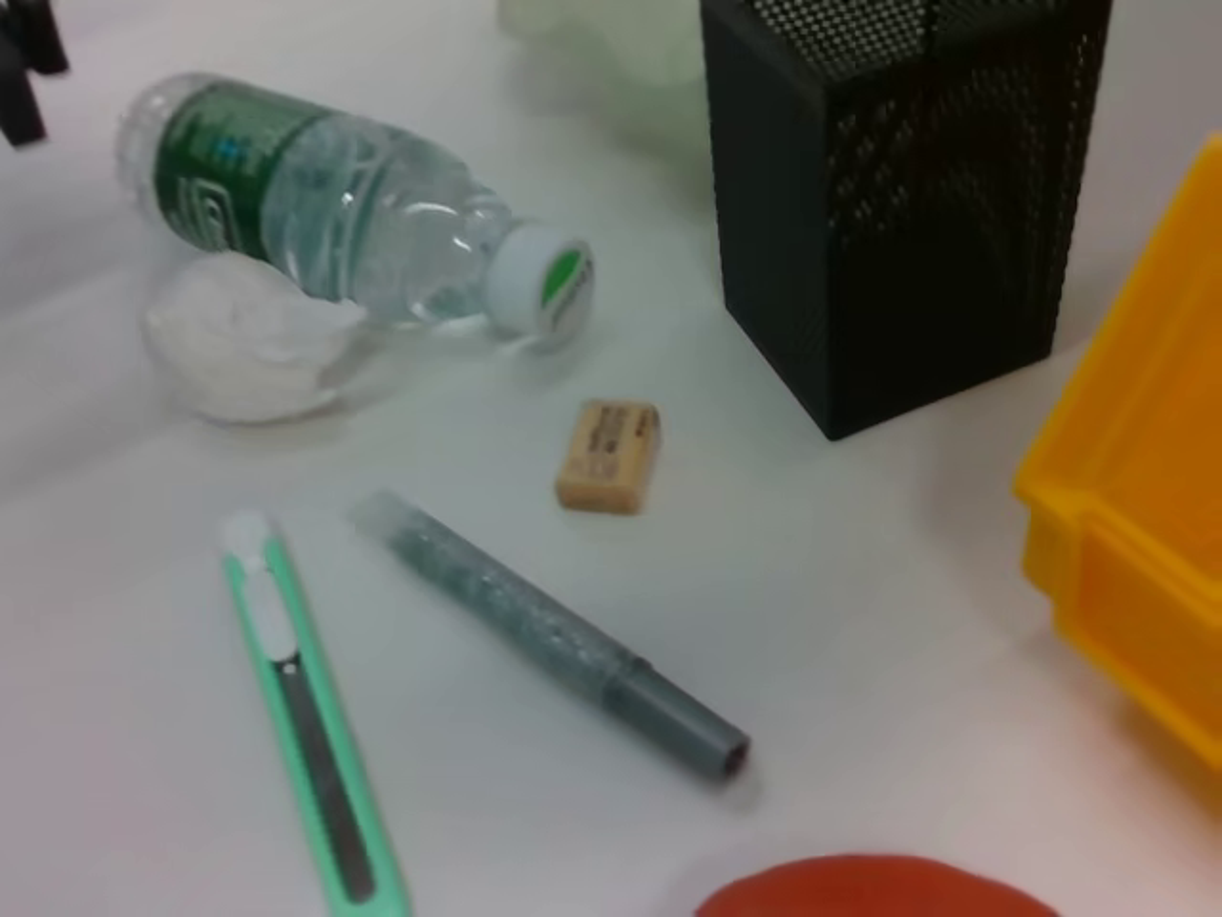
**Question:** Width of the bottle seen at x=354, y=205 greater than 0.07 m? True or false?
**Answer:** False

